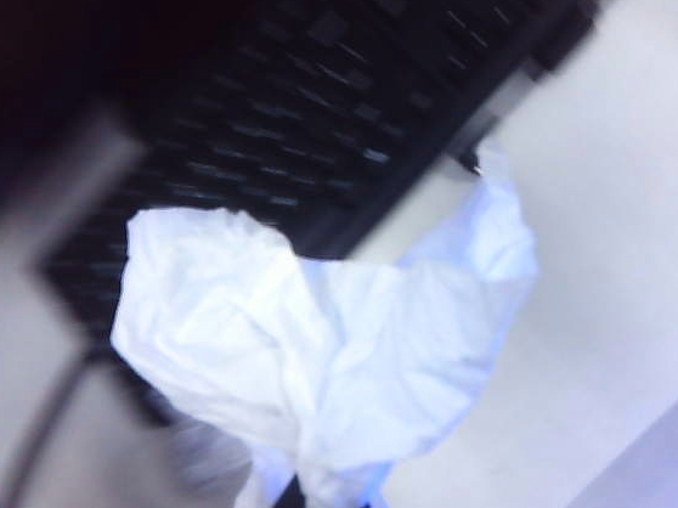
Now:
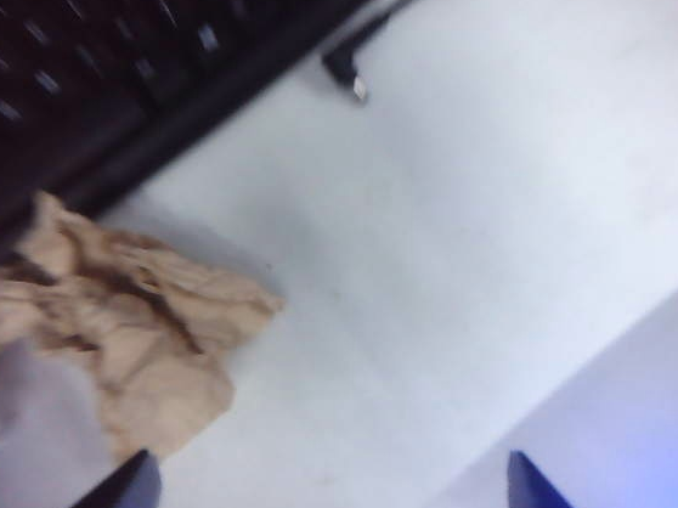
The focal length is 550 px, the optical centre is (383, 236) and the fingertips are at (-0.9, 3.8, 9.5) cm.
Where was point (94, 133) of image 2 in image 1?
[311, 228]
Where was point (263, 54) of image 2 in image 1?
[410, 159]
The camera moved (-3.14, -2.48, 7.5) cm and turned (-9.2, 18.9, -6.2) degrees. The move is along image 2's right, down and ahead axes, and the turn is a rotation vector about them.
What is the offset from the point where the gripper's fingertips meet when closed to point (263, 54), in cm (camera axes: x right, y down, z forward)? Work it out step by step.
Match in image 1: (410, 159)
Lens distortion: small
Without the rotation = (410, 159) rotated by (9.2, -18.9, 6.2) degrees = (236, 54)
Disparity in x = 236 - 263 = -27 px
Pixels from centre = 236 - 383 = -147 px
Depth = (focal length * move right - pixels from centre * move ahead) / disparity = (550 * (-3.14) - (-147) * 7.5) / (-27) = (-1727 - (-1102.5)) / (-27) = -624.5 / (-27) = 23.1 cm
Right of the camera = (x - centre x) * depth / focal length = (263 - 383) * 23.1 / 550 = -5.0 cm
Down from the camera = (y - centre y) * depth / focal length = (54 - 236) * 23.1 / 550 = -7.6 cm
Offset = (right, down, depth) - fingertips = (-5.0, -7.6, 23.1) - (-0.9, 3.8, 9.5) = (-4.1, -11.4, 13.6) cm
Between the fingers? no
